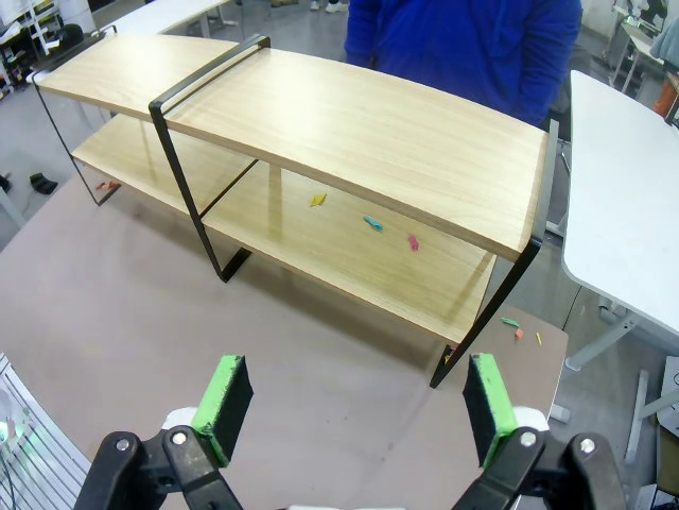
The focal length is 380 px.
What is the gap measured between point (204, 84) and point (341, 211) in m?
0.25

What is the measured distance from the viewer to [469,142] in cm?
35.2

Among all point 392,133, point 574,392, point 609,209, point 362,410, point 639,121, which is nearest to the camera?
point 392,133

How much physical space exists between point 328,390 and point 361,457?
0.368 feet

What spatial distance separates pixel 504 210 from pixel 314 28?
363.5 cm

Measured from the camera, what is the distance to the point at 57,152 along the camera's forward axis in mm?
2245

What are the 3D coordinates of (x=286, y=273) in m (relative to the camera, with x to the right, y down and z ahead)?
(-0.093, 0.019, 0.668)

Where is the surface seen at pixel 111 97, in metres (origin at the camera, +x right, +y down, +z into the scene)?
(-0.310, -0.225, 0.423)

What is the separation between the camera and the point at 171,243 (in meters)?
0.70

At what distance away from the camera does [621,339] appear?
139.7cm

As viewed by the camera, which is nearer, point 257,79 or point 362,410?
point 257,79

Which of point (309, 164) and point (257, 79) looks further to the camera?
point (257, 79)

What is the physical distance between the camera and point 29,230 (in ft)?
2.40

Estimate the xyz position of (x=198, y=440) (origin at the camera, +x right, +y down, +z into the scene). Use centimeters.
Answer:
(-3.7, 4.7, 9.0)

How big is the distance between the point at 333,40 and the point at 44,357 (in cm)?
329.2

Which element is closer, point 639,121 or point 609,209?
point 609,209

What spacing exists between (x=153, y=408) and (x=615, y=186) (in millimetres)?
1163

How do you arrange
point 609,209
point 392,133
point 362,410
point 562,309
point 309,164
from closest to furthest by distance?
1. point 309,164
2. point 392,133
3. point 362,410
4. point 609,209
5. point 562,309

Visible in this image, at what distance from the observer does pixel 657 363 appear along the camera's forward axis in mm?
1314

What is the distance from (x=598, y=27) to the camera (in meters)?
3.40

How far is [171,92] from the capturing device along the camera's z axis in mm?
383

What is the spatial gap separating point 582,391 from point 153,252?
62.01 inches

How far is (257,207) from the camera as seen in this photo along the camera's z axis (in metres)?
0.54
